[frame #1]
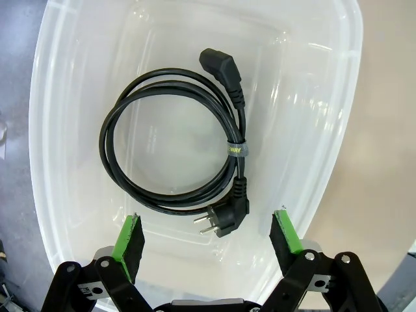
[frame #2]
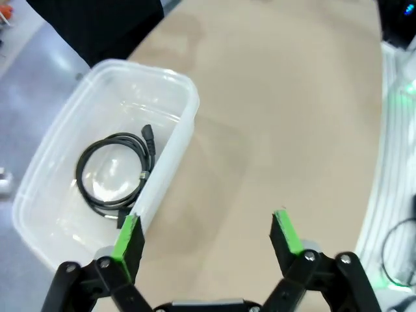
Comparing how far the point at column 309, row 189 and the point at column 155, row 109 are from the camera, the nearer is the point at column 309, row 189.
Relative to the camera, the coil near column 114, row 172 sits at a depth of 40.6 cm.
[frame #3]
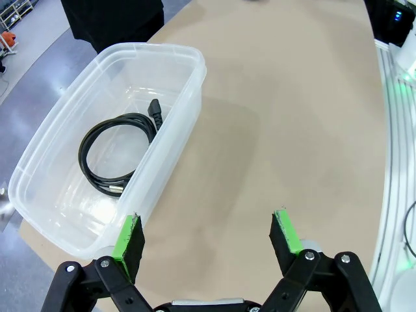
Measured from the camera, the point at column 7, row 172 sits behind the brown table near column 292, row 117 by 118.1 cm.
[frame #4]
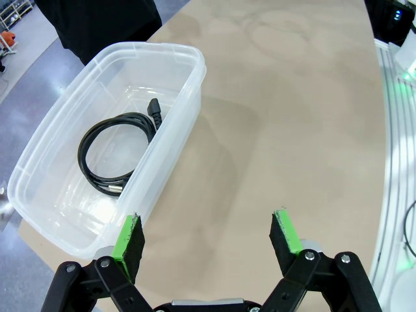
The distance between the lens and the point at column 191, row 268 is 30.0 cm.
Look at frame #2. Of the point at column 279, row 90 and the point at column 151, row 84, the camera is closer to the point at column 151, row 84.
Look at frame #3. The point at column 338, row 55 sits 47.2 cm from the camera.
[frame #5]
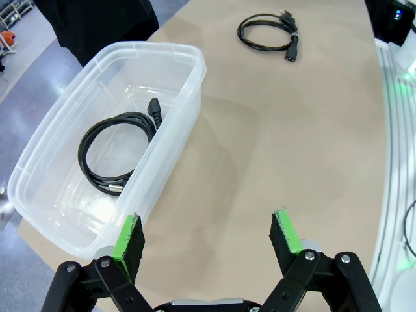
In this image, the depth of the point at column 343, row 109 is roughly 39.4 cm.
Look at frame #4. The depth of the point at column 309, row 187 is 33.5 cm.
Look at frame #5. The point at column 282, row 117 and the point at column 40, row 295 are 172.1 cm apart.
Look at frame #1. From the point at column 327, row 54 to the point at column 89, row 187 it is 29.9 cm.
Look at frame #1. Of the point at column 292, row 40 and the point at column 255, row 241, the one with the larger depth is the point at column 255, row 241.
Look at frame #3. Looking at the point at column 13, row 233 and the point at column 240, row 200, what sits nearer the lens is the point at column 240, row 200.
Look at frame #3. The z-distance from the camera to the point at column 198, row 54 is 32.7 cm.
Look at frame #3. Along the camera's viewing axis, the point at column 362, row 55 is 47.0 cm out.
